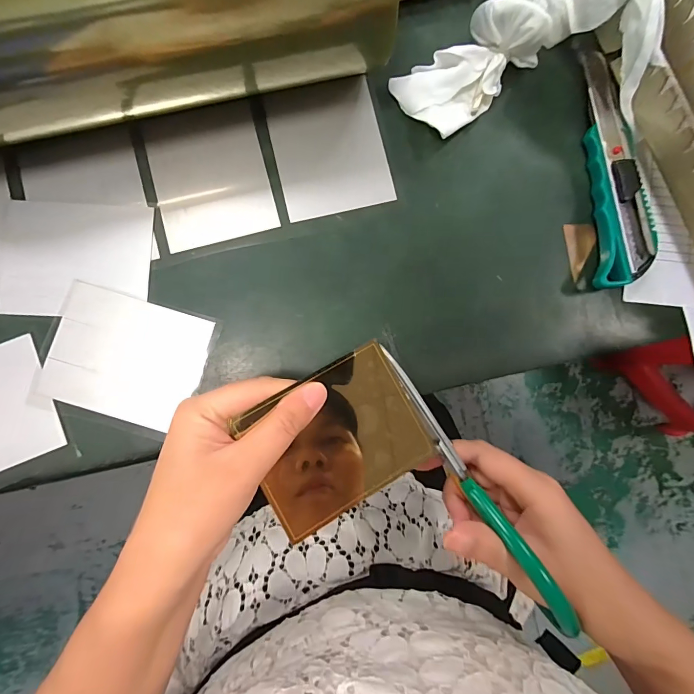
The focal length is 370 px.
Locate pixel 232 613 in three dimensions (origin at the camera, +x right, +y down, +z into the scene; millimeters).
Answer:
(-89, 204, 303)

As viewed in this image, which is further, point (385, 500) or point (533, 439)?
point (533, 439)

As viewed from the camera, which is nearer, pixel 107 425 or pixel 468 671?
pixel 468 671

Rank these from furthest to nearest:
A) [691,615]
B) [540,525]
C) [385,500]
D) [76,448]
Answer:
[691,615], [385,500], [76,448], [540,525]

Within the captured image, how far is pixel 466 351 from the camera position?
0.266m

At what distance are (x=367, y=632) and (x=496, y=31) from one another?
1.288 feet

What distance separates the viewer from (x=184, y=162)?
0.260 m

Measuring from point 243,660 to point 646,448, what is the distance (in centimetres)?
112.6

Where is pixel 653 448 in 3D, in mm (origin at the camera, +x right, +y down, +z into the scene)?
(796, 257, 996)

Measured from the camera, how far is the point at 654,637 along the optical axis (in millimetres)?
212

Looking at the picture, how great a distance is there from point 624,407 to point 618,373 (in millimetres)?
91

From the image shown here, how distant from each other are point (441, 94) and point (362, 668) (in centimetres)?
35.9

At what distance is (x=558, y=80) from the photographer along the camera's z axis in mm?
278

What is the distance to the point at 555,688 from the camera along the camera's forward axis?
19.5 cm

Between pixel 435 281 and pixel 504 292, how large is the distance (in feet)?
0.169

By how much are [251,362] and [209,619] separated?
0.222 metres

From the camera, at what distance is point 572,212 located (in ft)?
0.894

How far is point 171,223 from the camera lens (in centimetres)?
25.8

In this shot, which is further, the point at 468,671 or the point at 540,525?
the point at 540,525

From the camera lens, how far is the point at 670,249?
0.902 ft

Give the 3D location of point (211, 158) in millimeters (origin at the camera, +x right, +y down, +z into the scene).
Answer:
(-100, -140, 262)

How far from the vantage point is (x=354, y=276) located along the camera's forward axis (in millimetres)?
266

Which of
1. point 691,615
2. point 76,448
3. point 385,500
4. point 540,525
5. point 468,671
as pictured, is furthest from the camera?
point 691,615
